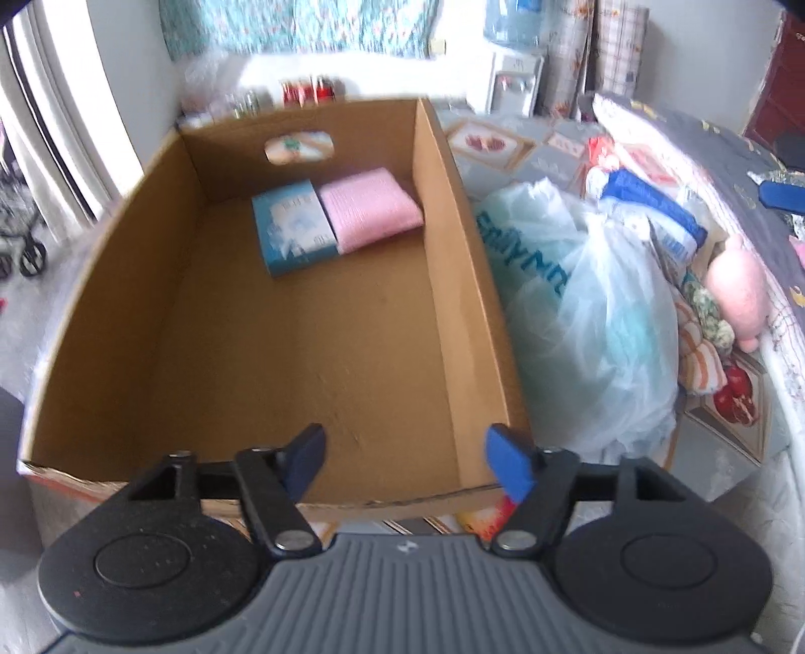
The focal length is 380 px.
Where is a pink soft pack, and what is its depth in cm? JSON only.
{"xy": [367, 208], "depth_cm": 34.5}
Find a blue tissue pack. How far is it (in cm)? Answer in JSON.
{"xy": [295, 232], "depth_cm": 34.1}
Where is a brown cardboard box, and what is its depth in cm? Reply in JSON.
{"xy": [180, 346], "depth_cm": 29.5}
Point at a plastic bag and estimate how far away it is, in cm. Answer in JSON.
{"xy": [585, 296], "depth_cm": 22.1}
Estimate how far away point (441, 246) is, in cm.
27.8
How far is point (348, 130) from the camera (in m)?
0.357
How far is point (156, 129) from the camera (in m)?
1.109
